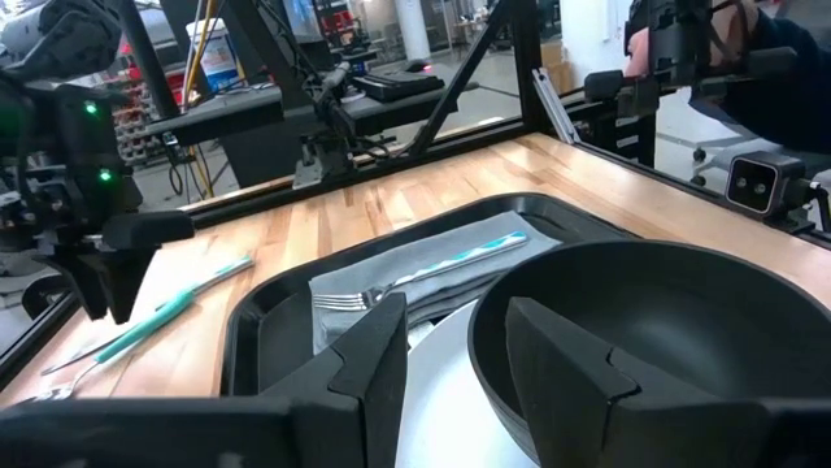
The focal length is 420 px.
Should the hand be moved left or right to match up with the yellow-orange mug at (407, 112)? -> Yellow-orange mug not found.
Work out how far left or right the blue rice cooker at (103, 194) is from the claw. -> Not in frame.
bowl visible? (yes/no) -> Yes.
